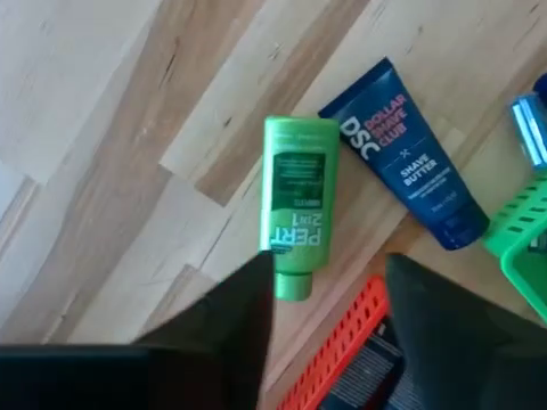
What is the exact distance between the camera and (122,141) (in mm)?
204

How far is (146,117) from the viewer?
202 millimetres

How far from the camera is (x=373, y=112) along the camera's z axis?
0.190 metres

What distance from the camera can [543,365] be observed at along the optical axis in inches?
1.71

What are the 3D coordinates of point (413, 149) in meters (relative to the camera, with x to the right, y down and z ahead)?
(0.071, -0.028, 0.184)

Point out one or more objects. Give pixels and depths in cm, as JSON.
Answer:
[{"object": "bright green bottle", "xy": [296, 211], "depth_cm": 18.4}, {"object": "dark blue tube", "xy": [408, 154], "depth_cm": 18.4}]

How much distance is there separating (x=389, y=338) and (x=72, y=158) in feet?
0.650

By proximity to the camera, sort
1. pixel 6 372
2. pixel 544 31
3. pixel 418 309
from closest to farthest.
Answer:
pixel 6 372 → pixel 418 309 → pixel 544 31

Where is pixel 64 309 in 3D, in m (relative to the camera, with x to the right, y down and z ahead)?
(-0.122, 0.061, 0.221)

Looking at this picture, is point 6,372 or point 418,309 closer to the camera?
point 6,372

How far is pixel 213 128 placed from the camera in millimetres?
203

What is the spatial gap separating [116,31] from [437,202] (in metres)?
0.186

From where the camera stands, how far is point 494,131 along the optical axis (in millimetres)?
203

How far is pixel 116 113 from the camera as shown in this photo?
20.1 centimetres

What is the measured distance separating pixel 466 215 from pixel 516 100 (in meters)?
0.068

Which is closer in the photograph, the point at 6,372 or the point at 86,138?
the point at 6,372

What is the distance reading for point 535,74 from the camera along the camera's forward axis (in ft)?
0.647

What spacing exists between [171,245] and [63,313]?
77mm
